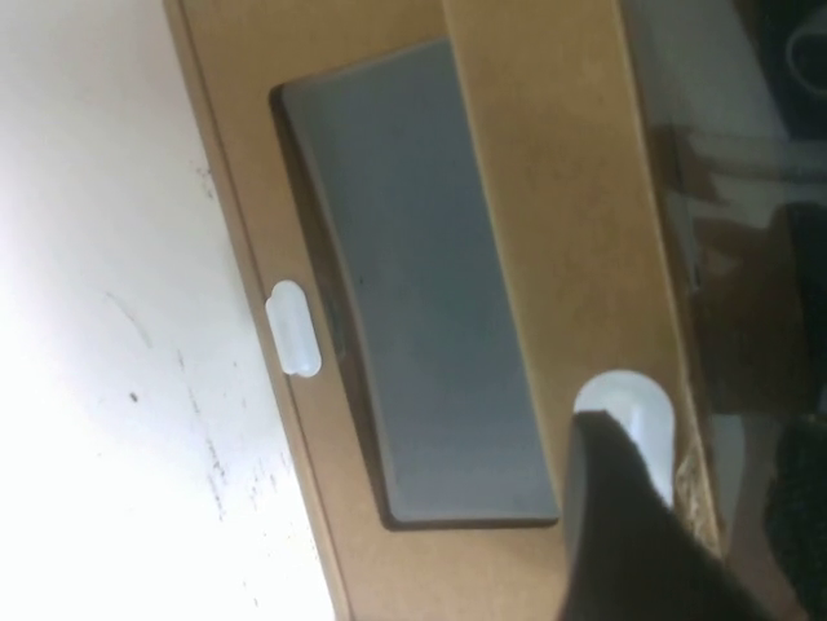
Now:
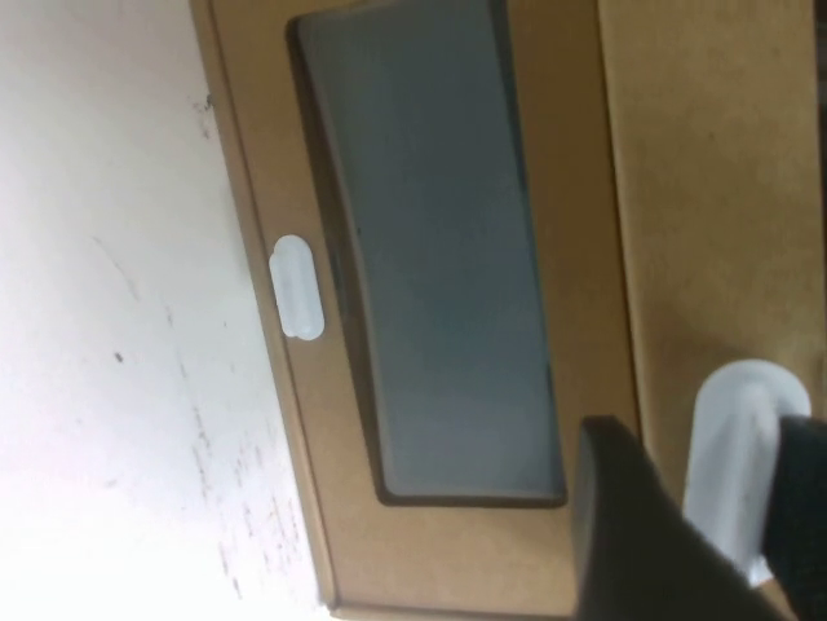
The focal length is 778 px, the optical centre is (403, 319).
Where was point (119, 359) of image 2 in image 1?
[134, 398]
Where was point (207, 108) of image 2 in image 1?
[209, 171]
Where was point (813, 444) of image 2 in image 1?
on the gripper
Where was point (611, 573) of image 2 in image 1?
on the gripper
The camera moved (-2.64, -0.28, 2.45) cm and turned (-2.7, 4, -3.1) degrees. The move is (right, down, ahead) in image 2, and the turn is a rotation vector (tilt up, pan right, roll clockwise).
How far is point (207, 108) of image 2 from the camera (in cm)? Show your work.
In image 1: (209, 171)
Lens distortion: small
With the camera's turn undone = (209, 171) rotated by (2.7, -4, 3.1) degrees = (157, 117)
Shift in x = 157 - 207 = -50 px
Pixels from centre = 157 - 403 = -246 px
Depth = (focal length × move right - pixels from centre × move ahead) / shift = (778 × (-2.64) - (-246) × 2.45) / (-50) = (-2053.92 - (-602.7)) / (-50) = -1451.22 / (-50) = 29.0 cm
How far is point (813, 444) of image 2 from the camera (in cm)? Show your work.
In image 1: it moves with the camera, so can't triangulate
Depth ≈ 10.6 cm
